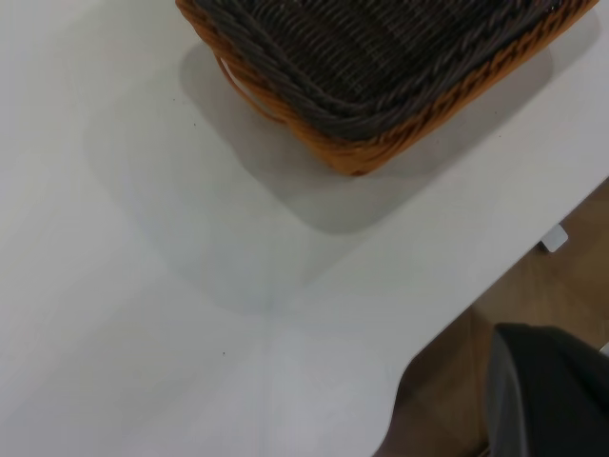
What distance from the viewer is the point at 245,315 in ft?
1.220

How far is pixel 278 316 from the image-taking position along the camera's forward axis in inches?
14.64

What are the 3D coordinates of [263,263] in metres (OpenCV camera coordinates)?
(-0.032, 0.018, 0.382)

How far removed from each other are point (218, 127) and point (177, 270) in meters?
0.106

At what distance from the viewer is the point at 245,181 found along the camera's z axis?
0.398 meters

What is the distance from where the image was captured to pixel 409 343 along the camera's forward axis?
373 millimetres

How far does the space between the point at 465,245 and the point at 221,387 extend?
0.610 ft

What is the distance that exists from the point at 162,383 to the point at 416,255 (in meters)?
0.182

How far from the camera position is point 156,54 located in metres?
0.429

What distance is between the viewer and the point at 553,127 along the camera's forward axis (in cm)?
42.7

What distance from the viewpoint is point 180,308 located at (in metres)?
0.374

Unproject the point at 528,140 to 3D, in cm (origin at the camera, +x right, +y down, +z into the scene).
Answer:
(15.5, -6.9, 42.0)

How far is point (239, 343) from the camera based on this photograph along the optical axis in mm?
367

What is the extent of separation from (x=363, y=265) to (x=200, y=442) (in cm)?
14.9

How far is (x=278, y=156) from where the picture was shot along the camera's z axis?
408 mm

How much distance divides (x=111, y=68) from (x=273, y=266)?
0.189 metres

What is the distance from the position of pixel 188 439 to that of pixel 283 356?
0.074m

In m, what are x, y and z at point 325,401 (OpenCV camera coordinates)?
(0.009, 0.103, 0.364)
